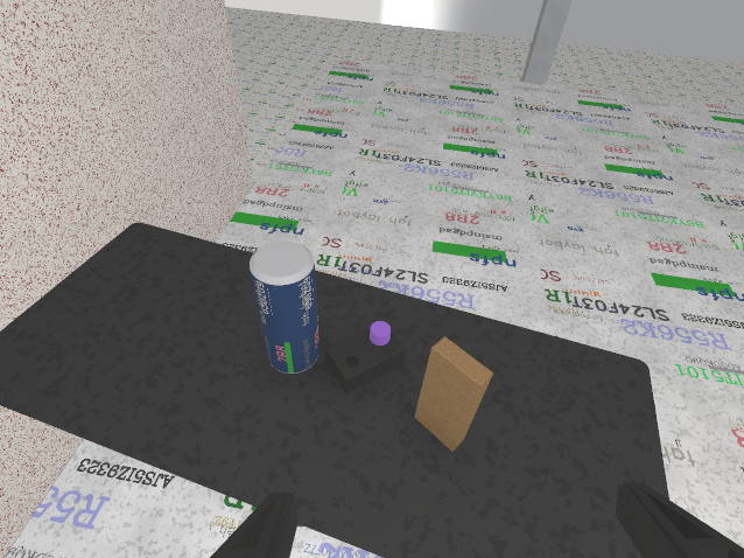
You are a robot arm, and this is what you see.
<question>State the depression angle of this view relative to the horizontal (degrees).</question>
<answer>45</answer>
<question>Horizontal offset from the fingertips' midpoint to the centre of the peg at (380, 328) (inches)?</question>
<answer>9</answer>
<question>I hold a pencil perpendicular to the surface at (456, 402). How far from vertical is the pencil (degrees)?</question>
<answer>90</answer>
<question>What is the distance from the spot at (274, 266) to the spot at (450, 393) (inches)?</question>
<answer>7</answer>
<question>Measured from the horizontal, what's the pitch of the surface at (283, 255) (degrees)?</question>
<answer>0</answer>
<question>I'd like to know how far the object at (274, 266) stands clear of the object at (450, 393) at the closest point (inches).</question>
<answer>4</answer>
